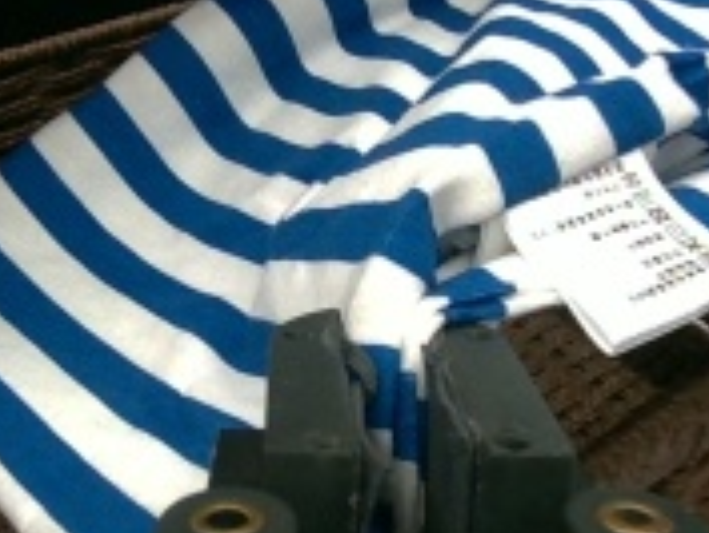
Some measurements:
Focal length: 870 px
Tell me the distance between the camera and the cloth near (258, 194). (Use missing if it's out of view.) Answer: 177 mm
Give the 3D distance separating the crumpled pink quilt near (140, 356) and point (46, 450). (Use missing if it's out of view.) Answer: missing
